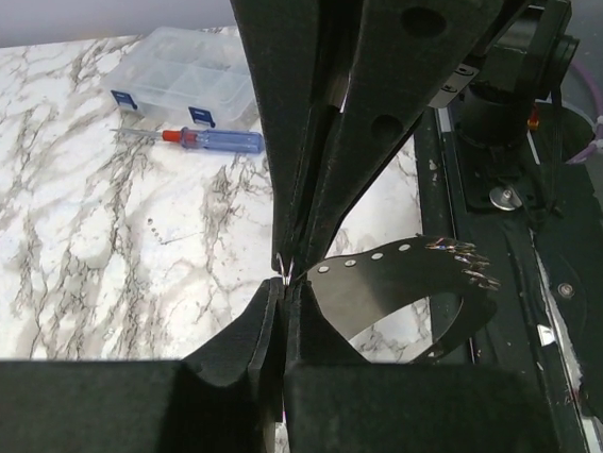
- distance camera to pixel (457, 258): 0.145 m
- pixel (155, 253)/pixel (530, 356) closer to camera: pixel (530, 356)
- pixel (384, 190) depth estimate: 0.413 m
